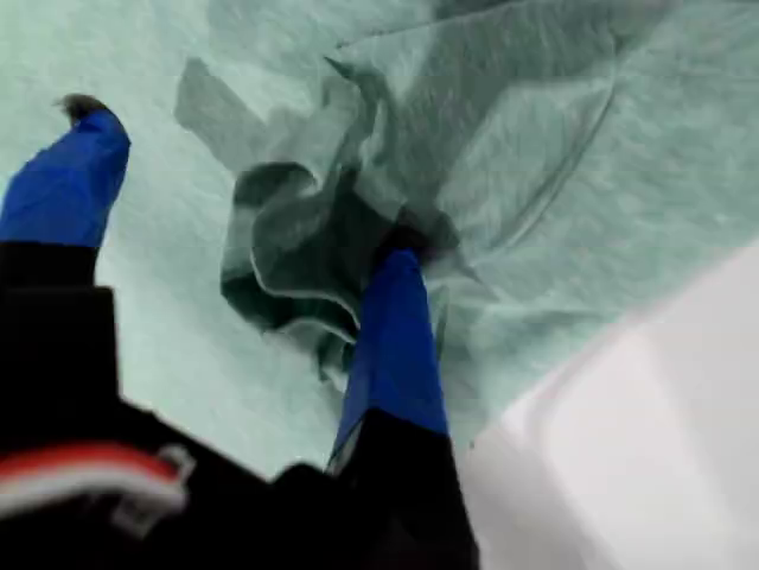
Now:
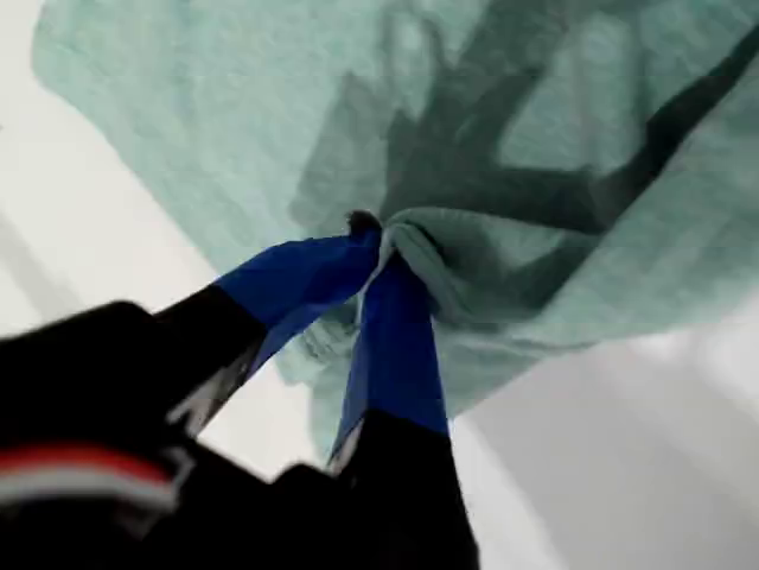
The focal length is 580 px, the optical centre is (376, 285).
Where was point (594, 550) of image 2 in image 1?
out of view
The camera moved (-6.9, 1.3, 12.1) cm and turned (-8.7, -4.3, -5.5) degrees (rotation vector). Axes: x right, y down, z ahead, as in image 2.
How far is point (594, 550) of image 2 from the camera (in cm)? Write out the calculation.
Match in image 1: out of view, so can't triangulate
Estimated depth ≈ 17.6 cm
